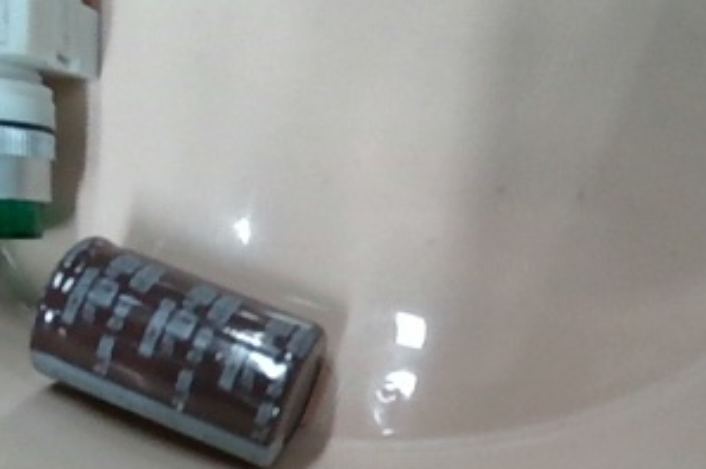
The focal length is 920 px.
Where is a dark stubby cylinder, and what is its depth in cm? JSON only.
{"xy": [200, 358], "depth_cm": 18.1}
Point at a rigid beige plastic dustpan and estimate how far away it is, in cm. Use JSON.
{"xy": [640, 114], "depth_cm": 18.7}
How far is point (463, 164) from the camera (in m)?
0.193
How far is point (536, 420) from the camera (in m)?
0.191
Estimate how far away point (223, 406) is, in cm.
18.0
